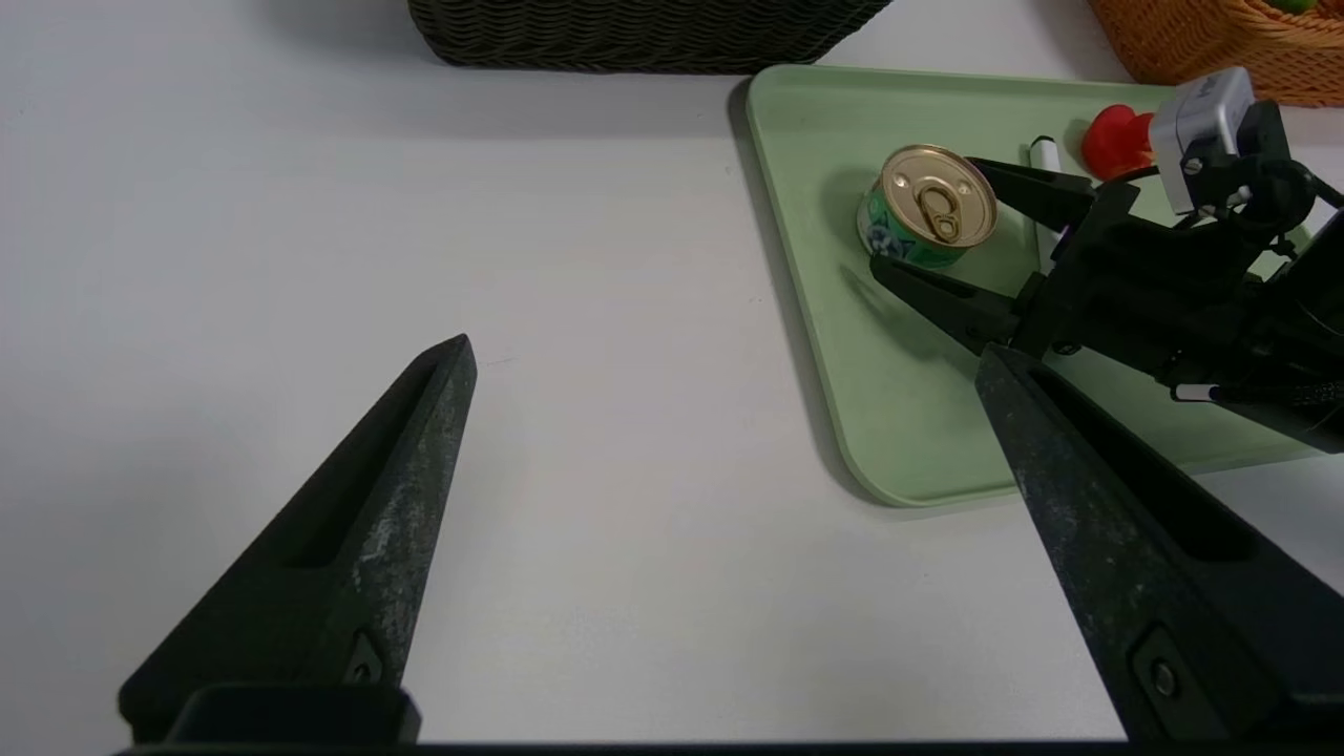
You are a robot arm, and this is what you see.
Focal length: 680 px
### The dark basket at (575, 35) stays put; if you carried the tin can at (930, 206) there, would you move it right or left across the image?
left

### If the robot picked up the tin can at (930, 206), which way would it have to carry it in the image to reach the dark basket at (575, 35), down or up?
up

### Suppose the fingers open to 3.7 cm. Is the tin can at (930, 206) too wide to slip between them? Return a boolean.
true

